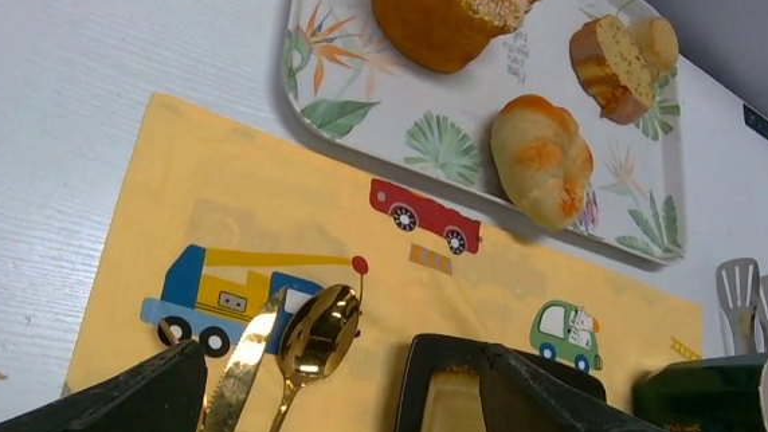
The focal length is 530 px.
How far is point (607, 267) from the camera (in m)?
0.486
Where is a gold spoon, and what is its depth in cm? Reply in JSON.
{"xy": [320, 333], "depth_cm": 30.3}
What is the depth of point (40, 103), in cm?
27.9
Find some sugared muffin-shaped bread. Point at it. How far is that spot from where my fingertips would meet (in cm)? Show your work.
Where the fingertips would meet: at (340, 354), depth ≈ 14.9 cm
Sugared muffin-shaped bread: at (439, 15), depth ≈ 35.8 cm
Forward = object depth - fingertip depth = 35.8 - 14.9 = 20.9 cm
Right of the fingertips ≈ 6.0 cm
Down from the fingertips ≈ -20.8 cm
Distance = sqrt(forward^2 + right^2 + down^2) = sqrt(20.9^2 + 6.0^2 + (-20.8)^2) = 30.1 cm
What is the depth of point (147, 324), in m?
0.285
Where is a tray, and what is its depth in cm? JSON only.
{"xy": [403, 114], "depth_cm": 39.4}
